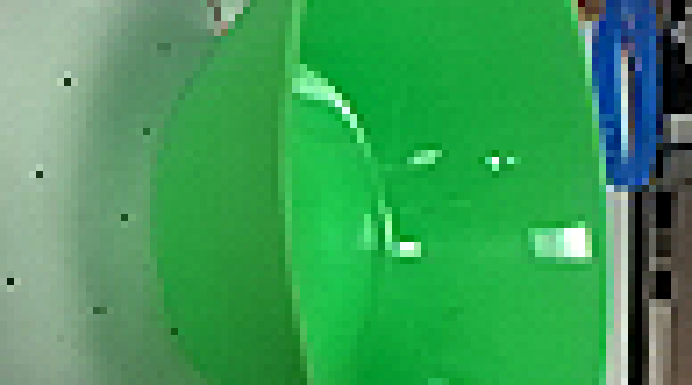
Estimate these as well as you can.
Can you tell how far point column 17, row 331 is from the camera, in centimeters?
About 14.1 cm
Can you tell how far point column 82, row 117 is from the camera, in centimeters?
About 16.2 cm
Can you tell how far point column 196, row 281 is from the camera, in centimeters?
About 13.9 cm
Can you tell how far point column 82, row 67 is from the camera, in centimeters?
About 16.4 cm
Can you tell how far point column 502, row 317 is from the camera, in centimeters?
About 26.2 cm
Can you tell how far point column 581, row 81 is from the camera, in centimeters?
About 26.5 cm
